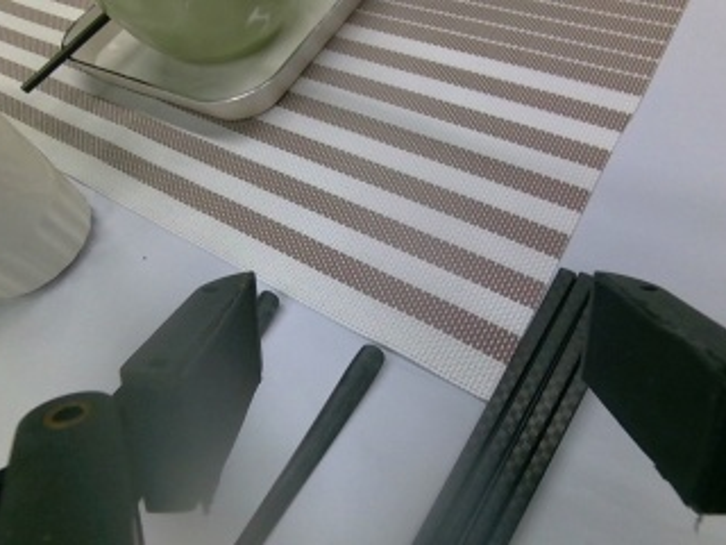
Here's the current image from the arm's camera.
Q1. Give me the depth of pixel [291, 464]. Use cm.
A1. 16.1

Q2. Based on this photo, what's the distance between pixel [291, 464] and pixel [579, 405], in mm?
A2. 94

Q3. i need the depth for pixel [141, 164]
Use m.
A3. 0.245

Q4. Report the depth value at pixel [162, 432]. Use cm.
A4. 5.4

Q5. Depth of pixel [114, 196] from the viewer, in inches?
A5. 9.4

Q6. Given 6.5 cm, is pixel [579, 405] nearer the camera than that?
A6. No

